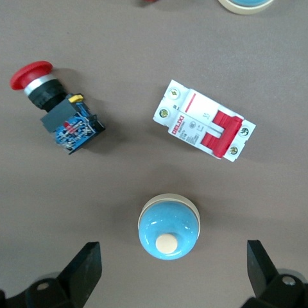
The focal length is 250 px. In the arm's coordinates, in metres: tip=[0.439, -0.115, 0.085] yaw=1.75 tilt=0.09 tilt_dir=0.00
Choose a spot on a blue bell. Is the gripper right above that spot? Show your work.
Blue bell: at (169, 227)
Where the gripper would land: (179, 198)
Offset right in the picture: about -0.009 m
Offset up in the picture: about -0.020 m
Picture right, in the arm's axes = (cos(yaw), sin(yaw)) = (cos(1.75), sin(1.75)) = (-0.178, 0.984)
Picture up, in the arm's axes = (-sin(yaw), cos(yaw)) = (-0.984, -0.178)
Move = offset right * picture right + offset up * picture up = -0.009 * (-0.178, 0.984) + (-0.020) * (-0.984, -0.178) = (0.021, -0.005) m
Target = tip + move = (0.439, -0.115) + (0.021, -0.005) = (0.460, -0.120) m
Distance to move = sqrt(0.021^2 + (-0.005)^2) = 0.022 m
Lined up (within 0.02 m)? 0.022 >= 0.02, so no
